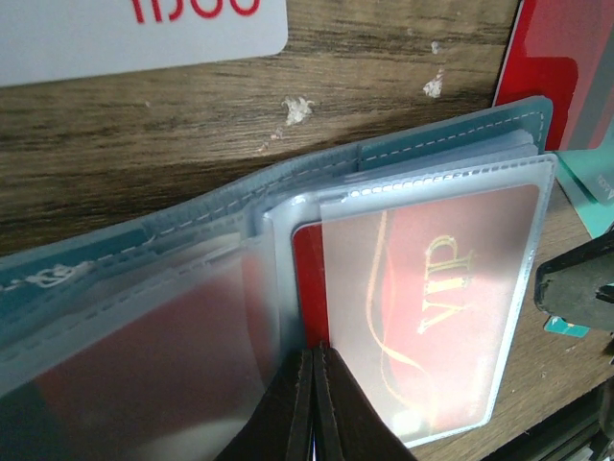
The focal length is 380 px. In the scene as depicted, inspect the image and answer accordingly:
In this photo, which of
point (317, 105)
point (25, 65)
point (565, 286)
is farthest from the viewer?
point (565, 286)

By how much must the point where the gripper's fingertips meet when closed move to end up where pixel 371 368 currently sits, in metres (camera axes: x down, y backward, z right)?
(0.000, -0.001, 0.015)

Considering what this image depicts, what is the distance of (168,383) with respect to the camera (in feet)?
0.22

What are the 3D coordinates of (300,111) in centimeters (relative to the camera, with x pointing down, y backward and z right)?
(-2.2, -6.9, -0.2)

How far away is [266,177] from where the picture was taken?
0.227 feet

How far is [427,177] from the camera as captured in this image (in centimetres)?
7.3

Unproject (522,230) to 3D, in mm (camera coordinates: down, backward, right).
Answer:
(-1, -83, 47)

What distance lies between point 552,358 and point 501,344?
0.12 m

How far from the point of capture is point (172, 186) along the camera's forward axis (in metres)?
0.06

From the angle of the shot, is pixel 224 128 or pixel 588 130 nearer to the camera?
pixel 224 128

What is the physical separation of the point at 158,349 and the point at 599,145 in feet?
0.46

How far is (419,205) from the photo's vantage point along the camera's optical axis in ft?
0.25

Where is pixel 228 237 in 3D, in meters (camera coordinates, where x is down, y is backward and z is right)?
(0.001, -0.064, -0.014)

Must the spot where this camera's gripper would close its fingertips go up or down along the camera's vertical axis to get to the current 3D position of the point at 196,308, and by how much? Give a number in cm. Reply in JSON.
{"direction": "up", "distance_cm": 2.2}

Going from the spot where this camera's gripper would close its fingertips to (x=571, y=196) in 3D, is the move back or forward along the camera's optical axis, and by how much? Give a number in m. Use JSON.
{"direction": "forward", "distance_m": 0.033}

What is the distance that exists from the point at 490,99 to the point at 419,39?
0.093 ft

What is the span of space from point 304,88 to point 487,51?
0.152ft

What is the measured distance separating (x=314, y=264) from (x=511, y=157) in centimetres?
4.7

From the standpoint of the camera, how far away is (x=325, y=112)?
0.07 m

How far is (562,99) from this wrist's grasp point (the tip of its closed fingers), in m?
0.10

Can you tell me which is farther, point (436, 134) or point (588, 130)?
point (588, 130)

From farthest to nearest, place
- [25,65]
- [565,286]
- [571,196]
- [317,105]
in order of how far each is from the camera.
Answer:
[571,196]
[565,286]
[317,105]
[25,65]

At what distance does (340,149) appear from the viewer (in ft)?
0.24

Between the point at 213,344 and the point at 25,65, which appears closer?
the point at 25,65

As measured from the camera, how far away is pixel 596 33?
9.5 centimetres

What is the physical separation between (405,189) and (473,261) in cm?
2.7

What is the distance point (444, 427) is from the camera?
119 mm
